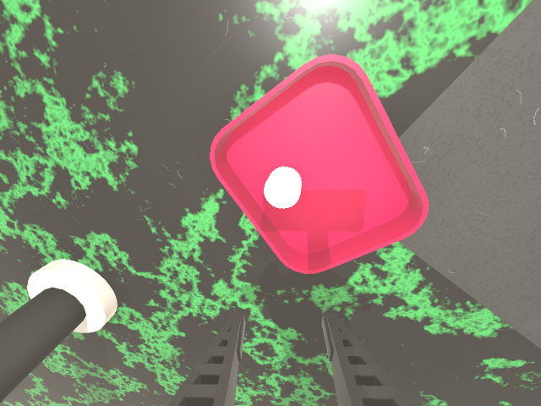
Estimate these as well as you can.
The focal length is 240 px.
- the cap located at 283,187 camera distance: 15 cm
- the tray located at 329,164 camera distance: 16 cm
- the spot at pixel 222,307 camera distance: 24 cm
